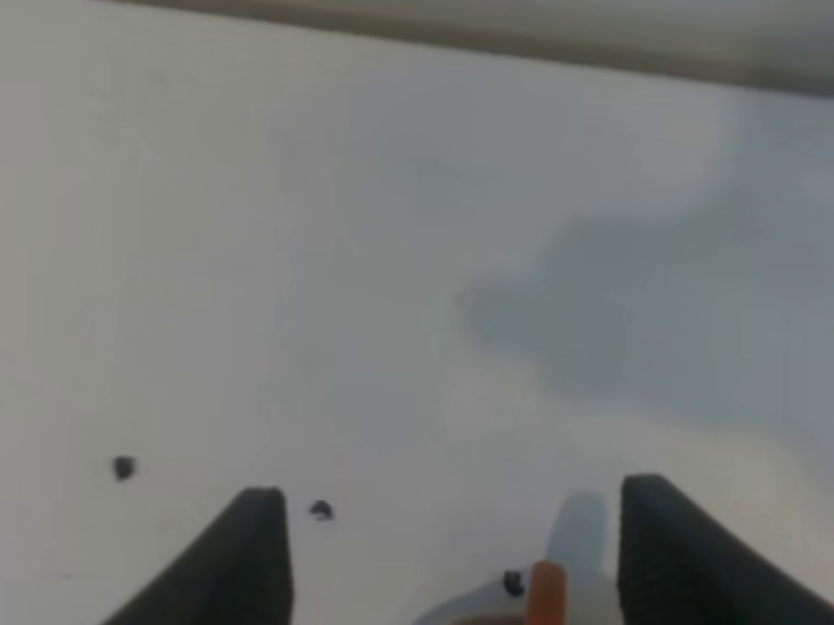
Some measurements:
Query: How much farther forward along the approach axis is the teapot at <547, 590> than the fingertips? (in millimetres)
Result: 103 millimetres.
